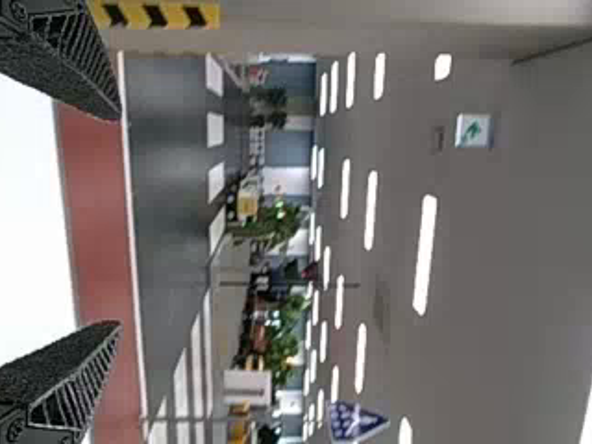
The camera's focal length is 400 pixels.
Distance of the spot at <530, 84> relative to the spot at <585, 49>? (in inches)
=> About 17.9 inches.
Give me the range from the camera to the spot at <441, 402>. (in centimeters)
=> About 394.0 centimeters.
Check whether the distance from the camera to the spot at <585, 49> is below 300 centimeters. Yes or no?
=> Yes.
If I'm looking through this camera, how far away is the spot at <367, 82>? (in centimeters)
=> About 706.6 centimeters.
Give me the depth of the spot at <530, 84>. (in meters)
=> About 2.585 meters.
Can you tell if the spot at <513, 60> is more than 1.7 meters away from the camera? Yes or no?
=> Yes.
